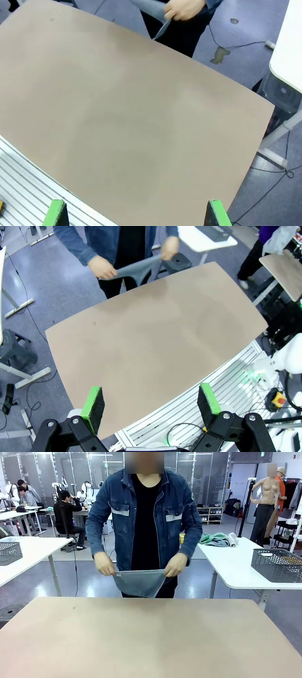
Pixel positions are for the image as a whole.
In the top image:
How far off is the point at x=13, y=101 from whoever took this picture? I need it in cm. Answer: 79.5 centimetres
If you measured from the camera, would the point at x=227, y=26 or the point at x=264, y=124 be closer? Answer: the point at x=264, y=124
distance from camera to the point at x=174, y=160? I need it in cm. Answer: 71.1 centimetres
